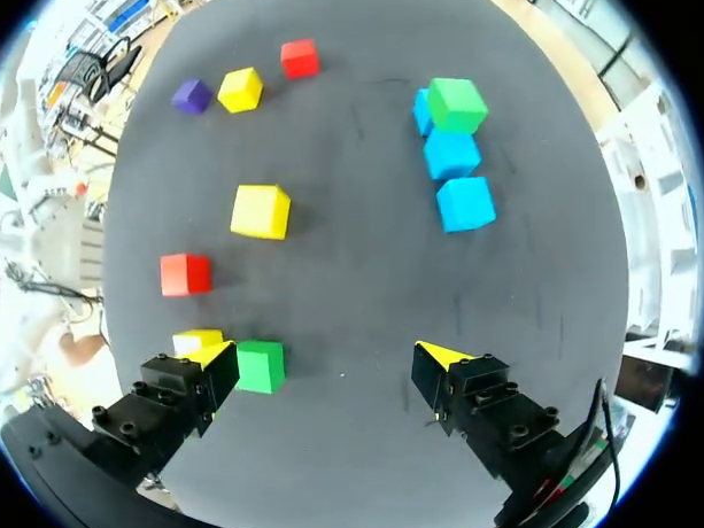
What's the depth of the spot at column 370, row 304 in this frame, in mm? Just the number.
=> 168
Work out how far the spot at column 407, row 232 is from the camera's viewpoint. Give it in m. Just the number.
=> 0.170
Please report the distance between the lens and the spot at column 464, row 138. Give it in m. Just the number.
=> 0.142
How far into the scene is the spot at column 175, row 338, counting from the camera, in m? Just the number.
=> 0.141
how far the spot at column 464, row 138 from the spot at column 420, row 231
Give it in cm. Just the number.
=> 7.7
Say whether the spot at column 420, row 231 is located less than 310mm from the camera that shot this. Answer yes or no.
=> yes
